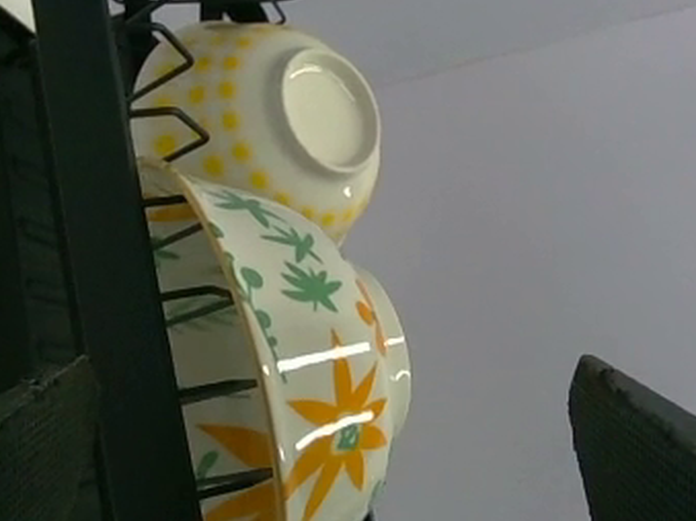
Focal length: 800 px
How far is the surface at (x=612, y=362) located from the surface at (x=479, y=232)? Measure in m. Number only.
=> 0.226
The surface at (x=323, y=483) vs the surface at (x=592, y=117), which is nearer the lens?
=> surface at (x=323, y=483)
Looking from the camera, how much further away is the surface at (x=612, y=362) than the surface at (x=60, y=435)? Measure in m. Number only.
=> 0.828
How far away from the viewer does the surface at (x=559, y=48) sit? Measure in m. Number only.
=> 1.008
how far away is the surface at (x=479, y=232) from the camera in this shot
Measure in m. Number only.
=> 0.998
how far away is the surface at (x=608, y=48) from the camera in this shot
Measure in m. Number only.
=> 1.000
